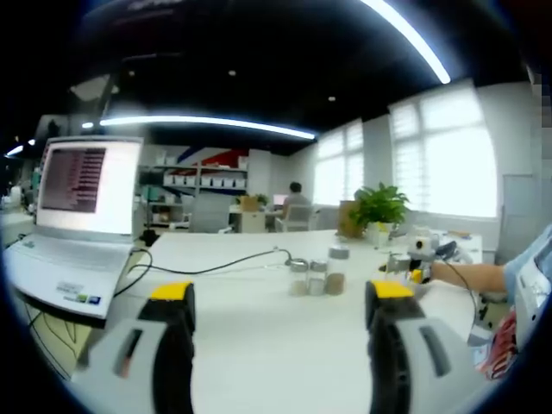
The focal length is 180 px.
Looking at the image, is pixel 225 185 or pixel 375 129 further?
pixel 225 185

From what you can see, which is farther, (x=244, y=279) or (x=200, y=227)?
(x=200, y=227)

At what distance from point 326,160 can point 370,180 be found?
4.982 feet

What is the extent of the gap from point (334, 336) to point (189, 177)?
5308 mm

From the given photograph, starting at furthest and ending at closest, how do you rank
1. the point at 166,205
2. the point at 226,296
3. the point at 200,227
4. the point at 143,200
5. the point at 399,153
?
the point at 166,205
the point at 143,200
the point at 399,153
the point at 200,227
the point at 226,296

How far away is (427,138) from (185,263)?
294.8cm

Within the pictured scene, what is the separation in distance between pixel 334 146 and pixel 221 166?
311.6 centimetres

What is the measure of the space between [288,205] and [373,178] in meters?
1.56

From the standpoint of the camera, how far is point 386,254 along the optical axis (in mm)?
733

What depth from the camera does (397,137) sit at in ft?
7.55

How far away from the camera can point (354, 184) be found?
329.9 cm

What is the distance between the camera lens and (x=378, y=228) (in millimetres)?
894

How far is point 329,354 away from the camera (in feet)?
0.66

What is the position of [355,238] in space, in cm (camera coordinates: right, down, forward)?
(50.8, 22.6, 113.1)

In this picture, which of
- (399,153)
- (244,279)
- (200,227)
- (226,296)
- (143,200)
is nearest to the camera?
(226,296)

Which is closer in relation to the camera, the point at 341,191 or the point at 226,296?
the point at 226,296

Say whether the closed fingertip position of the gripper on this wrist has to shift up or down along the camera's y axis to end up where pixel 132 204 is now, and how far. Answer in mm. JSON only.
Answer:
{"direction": "up", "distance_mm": 51}

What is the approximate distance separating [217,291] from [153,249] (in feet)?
1.46

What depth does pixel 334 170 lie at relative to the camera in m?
3.91

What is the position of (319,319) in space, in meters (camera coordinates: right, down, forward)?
(0.078, 0.231, 0.304)

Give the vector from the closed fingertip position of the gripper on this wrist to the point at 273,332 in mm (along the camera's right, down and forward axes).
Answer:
(-10, 176, 138)

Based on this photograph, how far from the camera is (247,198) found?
3097 mm

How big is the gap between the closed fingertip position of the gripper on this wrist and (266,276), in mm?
431

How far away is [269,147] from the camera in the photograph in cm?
558.7

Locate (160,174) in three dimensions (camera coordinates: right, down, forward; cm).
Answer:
(-255.7, -64.8, 318.2)

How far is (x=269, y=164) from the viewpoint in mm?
5592

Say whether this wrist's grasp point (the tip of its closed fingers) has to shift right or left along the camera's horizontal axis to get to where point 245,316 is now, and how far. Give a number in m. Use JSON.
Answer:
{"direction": "left", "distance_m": 0.068}
